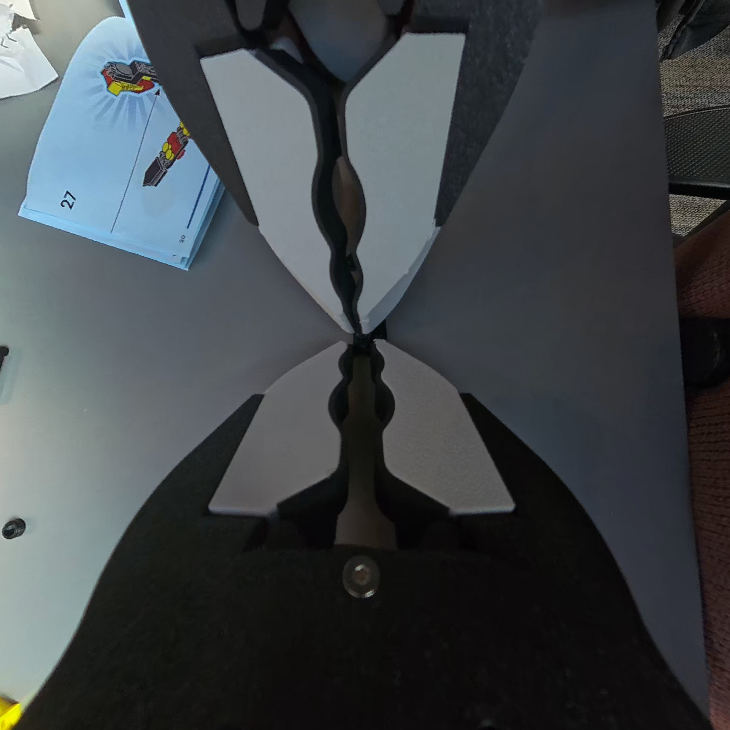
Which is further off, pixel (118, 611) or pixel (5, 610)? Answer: Pixel (5, 610).
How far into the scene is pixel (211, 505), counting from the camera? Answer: 63mm.
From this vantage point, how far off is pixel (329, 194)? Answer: 102mm.
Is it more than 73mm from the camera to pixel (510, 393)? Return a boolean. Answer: True
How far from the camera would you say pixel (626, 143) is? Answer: 160mm.
